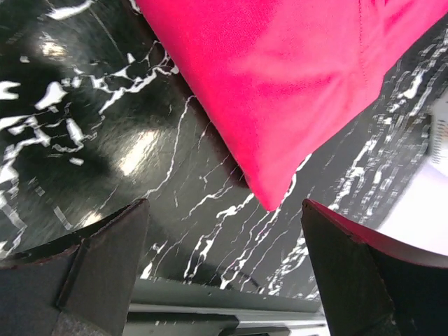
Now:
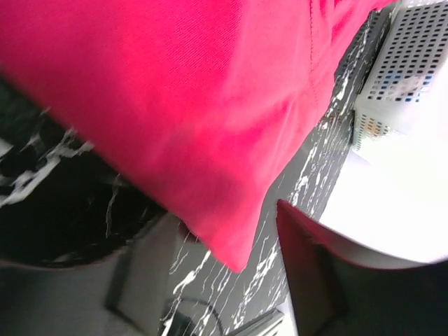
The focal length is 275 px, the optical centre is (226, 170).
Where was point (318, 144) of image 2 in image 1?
[377, 138]
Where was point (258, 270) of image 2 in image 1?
[299, 245]
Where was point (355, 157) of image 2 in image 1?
[433, 171]
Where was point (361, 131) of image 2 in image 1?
[439, 140]
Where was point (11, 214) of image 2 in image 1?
[128, 100]
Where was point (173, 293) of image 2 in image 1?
[216, 217]
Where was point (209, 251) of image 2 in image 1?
[252, 193]
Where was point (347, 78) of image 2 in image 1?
[420, 76]
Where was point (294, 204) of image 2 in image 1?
[344, 193]
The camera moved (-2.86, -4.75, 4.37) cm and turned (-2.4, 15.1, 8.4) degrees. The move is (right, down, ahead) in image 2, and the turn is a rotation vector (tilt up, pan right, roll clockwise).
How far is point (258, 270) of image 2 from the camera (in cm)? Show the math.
In image 1: (299, 245)
Lens distortion: small
With the camera's turn undone = (299, 245) rotated by (2.4, -15.1, -8.4) degrees = (234, 224)
Disparity in y = 224 - 270 = -46 px
Pixels from centre = 224 - 170 = 54 px
Depth = (focal length · move down - pixels from centre · move ahead) / disparity = (275 · (-4.75) - 54 · 4.37) / (-46) = (-1306.25 - 235.98) / (-46) = -1542.23 / (-46) = 33.5 cm
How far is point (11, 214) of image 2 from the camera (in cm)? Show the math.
In image 1: (128, 100)
Lens distortion: small
With the camera's turn undone = (128, 100) rotated by (2.4, -15.1, -8.4) degrees = (21, 99)
Disparity in y = 99 - 214 = -115 px
Pixels from centre = 99 - 170 = -71 px
Depth = (focal length · move down - pixels from centre · move ahead) / disparity = (275 · (-4.75) - (-71) · 4.37) / (-115) = (-1306.25 - (-310.27)) / (-115) = -995.98 / (-115) = 8.7 cm
